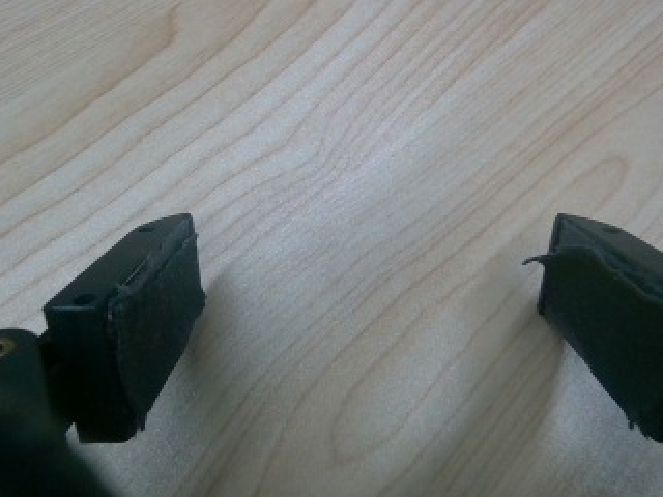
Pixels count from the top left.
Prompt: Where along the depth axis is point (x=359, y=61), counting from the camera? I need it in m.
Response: 0.138 metres

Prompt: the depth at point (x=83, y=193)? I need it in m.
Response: 0.119 metres

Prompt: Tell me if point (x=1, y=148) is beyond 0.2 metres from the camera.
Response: no

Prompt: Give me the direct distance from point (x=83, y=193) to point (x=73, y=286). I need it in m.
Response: 0.064 metres

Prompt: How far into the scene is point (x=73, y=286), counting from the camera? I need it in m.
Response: 0.066 metres

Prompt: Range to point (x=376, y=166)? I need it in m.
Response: 0.121 metres

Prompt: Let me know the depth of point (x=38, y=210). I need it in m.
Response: 0.117 metres

